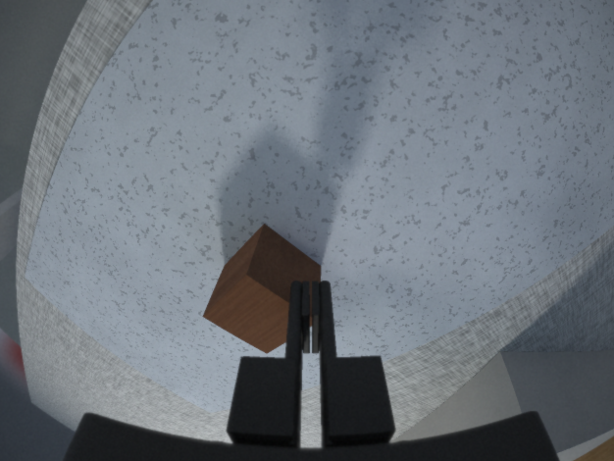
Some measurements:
the block seen at (260, 289) vs the box seen at (540, 389), which is further away Answer: the box
please estimate depth for the point at (166, 415) Answer: 31.4 cm
If I drew a straight line from the block seen at (260, 289) to the point at (166, 415), how long would it be? Answer: 34.6 cm
depth of the point at (45, 154) relative to the point at (255, 46), how much more Answer: 2.9 cm
Estimate the true distance between the point at (255, 46) and the box seen at (540, 389). Answer: 28.4 cm
Which would the camera see as farther away: the point at (603, 75) or the point at (576, 254)? Answer: the point at (576, 254)
